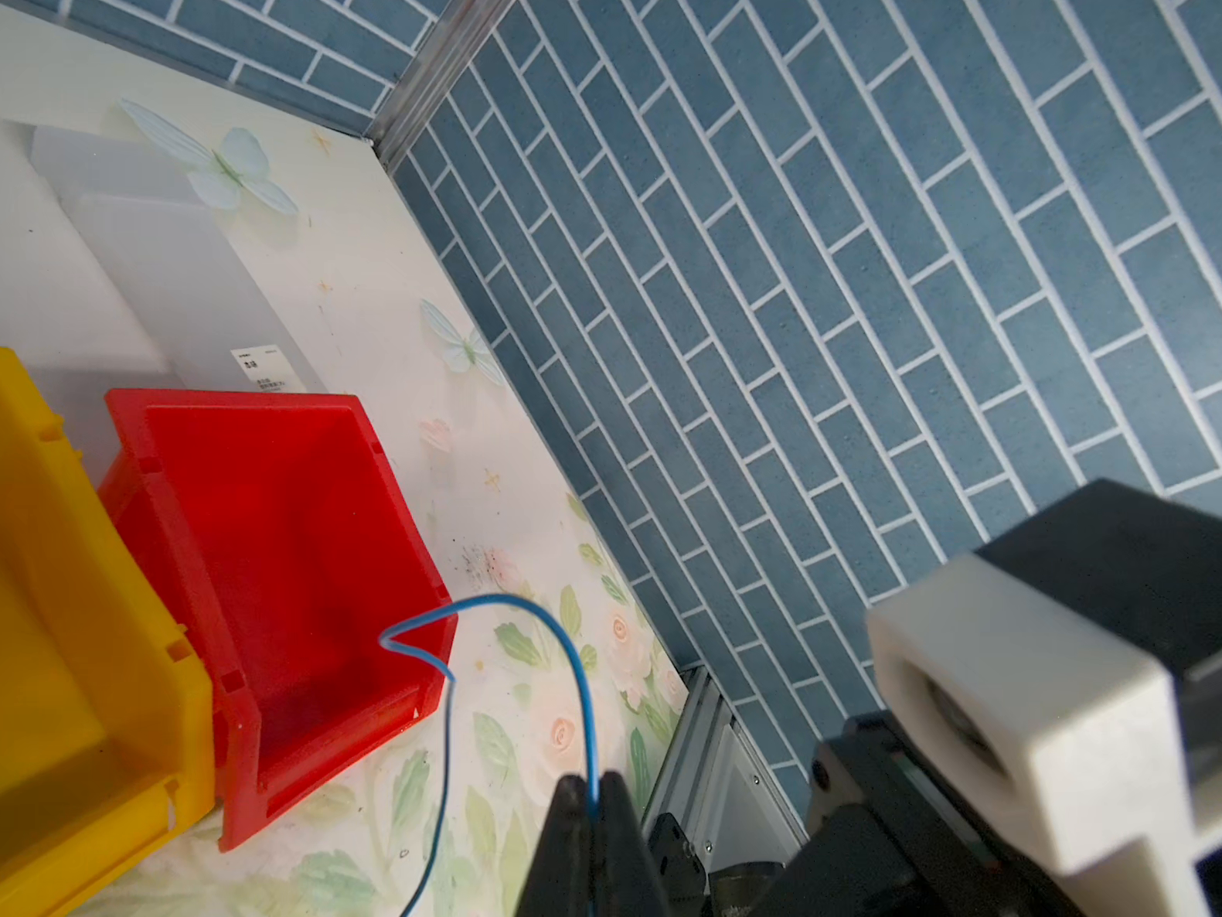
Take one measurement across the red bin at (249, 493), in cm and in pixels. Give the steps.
Actual size ≈ 17.8 cm
Opposite edges: (222, 393), (349, 764)
Size in the image = √((349 - 222)² + (764 - 393)²) = 392 px
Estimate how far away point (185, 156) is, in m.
0.386
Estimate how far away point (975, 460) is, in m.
0.476
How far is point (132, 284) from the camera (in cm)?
30.7
